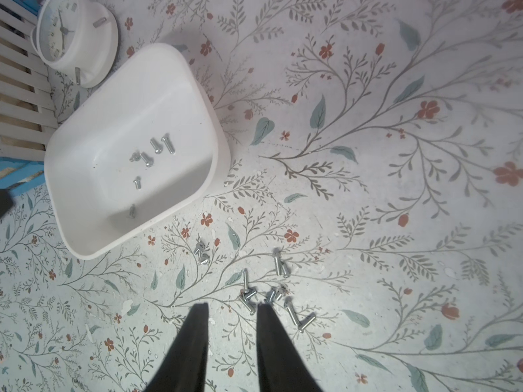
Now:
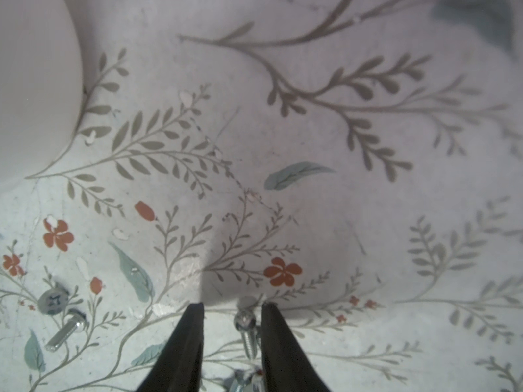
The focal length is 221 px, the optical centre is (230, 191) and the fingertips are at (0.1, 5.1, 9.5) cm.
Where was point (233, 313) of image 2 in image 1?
[271, 254]
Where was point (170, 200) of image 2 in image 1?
[250, 206]
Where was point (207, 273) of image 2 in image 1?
[262, 236]
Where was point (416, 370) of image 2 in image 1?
[352, 286]
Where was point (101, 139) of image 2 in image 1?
[230, 185]
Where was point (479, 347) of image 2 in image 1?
[376, 273]
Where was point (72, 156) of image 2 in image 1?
[219, 190]
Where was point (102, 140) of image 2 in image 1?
[230, 185]
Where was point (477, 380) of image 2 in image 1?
[380, 291]
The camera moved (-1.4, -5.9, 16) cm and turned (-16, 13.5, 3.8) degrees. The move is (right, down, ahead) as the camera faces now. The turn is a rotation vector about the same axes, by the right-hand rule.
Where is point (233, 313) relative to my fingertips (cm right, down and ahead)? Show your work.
Match in image 1: (271, 254)
Lens distortion: small
Without the rotation = (271, 254) rotated by (16, -13.5, -3.8) degrees = (219, 189)
Parallax in y = 189 − 313 = -124 px
Pixels from centre = 189 − 191 = -2 px
Depth = (focal length × move down − pixels from centre × move ahead) ÷ parallax = (221 × (-5.9) − (-2) × 16) ÷ (-124) = (-1303.9 − (-32)) ÷ (-124) = -1271.9 ÷ (-124) = 10.3 cm
Right of the camera ≈ 0.1 cm
Down from the camera ≈ 5.3 cm
From the fingertips = (right, down, depth) − fingertips = (0.1, 5.3, 10.3) − (0.1, 5.1, 9.5) = (0.0, 0.2, 0.8) cm
Between the fingers? maybe
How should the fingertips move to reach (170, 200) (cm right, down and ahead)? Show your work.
Match in image 1: (250, 206)
Lens distortion: small
Without the rotation = (250, 206) rotated by (16, -13.5, -3.8) degrees = (196, 144)
Parallax in y = 144 − 200 = -56 px
Pixels from centre = 144 − 191 = -47 px
Depth = (focal length × move down − pixels from centre × move ahead) ÷ parallax = (221 × (-5.9) − (-47) × 16) ÷ (-56) = (-1303.9 − (-752)) ÷ (-56) = -551.9 ÷ (-56) = 9.9 cm
Right of the camera = (x − centre x) × depth ÷ focal length = (170 − 230) × 9.9 ÷ 221 = -2.7 cm
Down from the camera = (y − centre y) × depth ÷ focal length = (200 − 191) × 9.9 ÷ 221 = 0.4 cm
From the fingertips = (right, down, depth) − fingertips = (-2.7, 0.4, 9.9) − (0.1, 5.1, 9.5) = (-2.8, -4.7, 0.4) cm
Between the fingers? no
